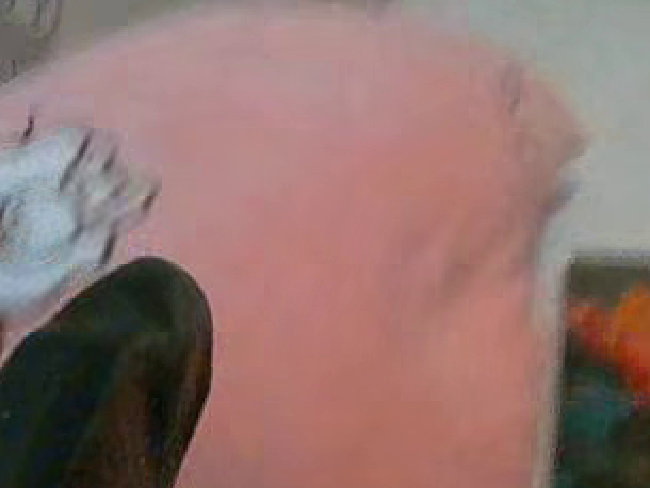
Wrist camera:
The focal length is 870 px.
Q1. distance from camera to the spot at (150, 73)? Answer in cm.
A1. 37.5cm

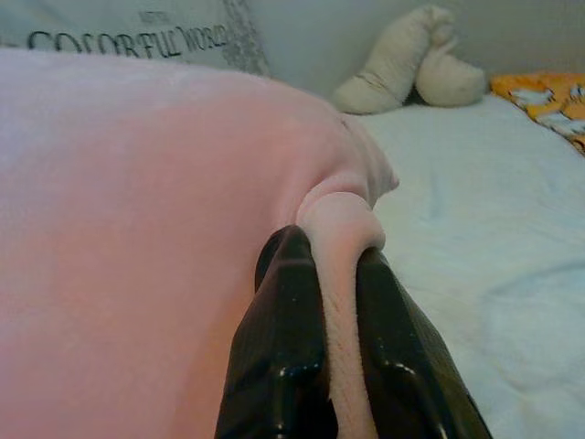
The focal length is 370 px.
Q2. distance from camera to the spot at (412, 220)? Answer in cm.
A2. 54.7cm

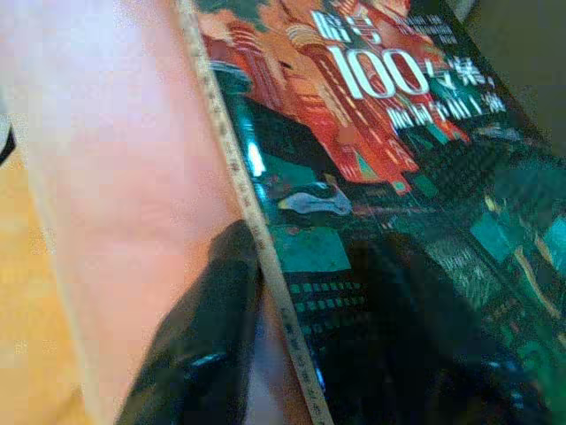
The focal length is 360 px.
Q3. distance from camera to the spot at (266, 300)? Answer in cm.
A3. 9.5cm

